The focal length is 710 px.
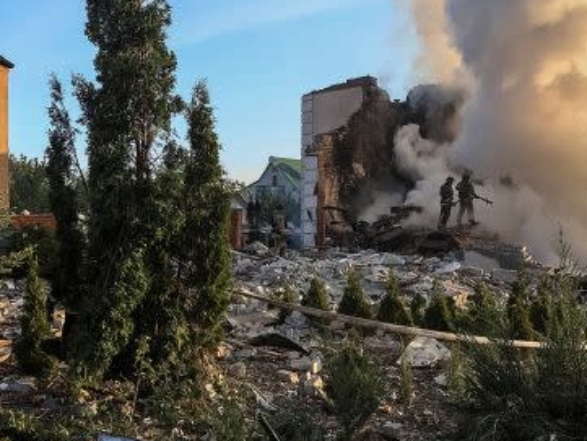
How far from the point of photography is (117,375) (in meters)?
6.33

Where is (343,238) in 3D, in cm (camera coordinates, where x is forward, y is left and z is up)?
(2588, -160, -61)

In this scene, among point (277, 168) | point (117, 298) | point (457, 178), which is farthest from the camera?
point (277, 168)

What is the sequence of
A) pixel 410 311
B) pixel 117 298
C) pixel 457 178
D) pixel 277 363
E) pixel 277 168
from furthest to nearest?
pixel 277 168 → pixel 457 178 → pixel 410 311 → pixel 277 363 → pixel 117 298

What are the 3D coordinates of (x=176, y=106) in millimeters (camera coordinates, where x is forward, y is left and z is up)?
(6412, 1083, 1042)

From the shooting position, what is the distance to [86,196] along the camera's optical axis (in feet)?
20.7

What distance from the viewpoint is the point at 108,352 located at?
19.5ft

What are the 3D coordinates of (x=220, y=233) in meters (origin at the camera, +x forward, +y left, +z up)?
(6.49, 0.69, -0.12)

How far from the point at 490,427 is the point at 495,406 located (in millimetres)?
201

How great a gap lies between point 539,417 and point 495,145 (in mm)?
21802

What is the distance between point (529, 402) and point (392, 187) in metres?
24.9

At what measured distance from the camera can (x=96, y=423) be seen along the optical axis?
550 centimetres

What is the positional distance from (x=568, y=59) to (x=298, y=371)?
17555mm

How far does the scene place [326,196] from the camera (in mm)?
26742

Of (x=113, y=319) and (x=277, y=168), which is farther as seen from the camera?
(x=277, y=168)

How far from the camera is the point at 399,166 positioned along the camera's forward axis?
2831 cm

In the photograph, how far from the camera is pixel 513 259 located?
20.9m

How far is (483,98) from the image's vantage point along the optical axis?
2471 cm

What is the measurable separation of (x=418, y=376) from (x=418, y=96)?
21.9 metres

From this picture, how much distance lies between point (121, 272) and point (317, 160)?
2160 centimetres

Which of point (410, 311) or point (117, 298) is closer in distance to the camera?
point (117, 298)

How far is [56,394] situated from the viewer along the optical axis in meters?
6.18

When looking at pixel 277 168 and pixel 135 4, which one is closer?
pixel 135 4
